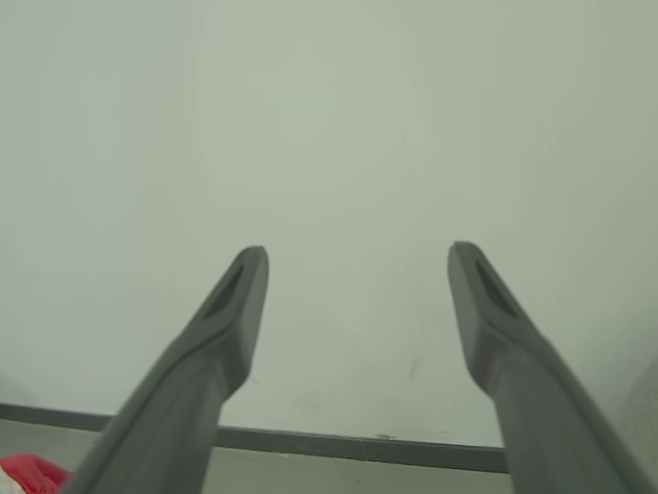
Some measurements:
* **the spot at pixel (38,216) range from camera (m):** 0.658
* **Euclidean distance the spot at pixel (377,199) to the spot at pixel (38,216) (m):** 0.501
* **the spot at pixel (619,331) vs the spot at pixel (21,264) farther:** spot at pixel (21,264)
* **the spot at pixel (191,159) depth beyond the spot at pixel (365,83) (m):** 0.104
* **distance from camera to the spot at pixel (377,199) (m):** 0.483
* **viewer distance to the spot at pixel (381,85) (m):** 0.424
